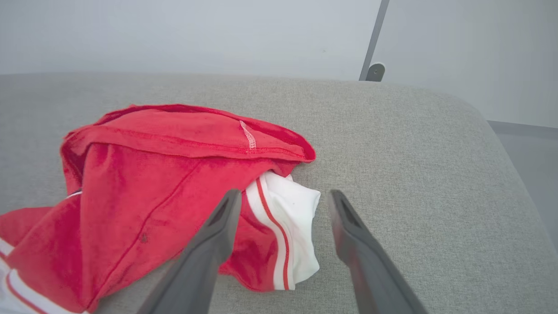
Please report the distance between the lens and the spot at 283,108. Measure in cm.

Roughly 32.7 centimetres.

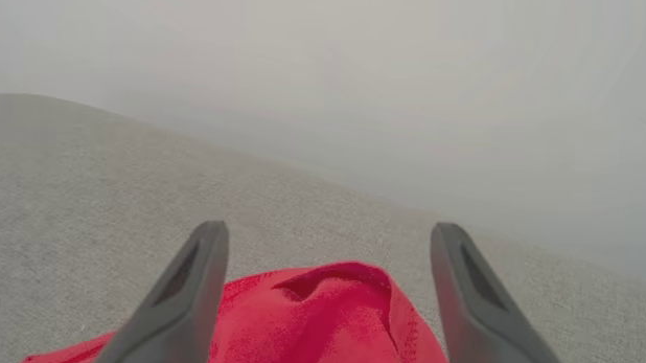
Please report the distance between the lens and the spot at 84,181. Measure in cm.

Roughly 41.6 centimetres.

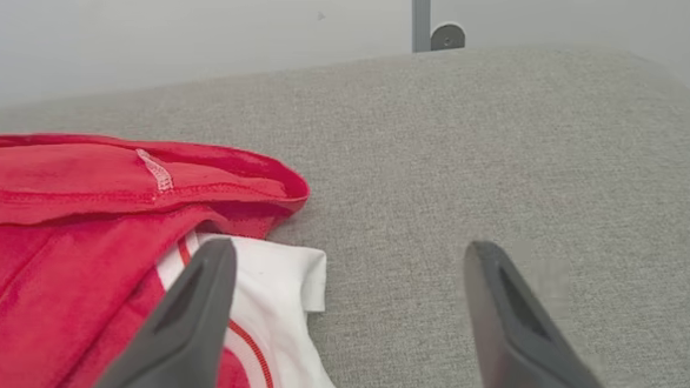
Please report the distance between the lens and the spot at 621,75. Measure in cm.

Roughly 42.9 centimetres.

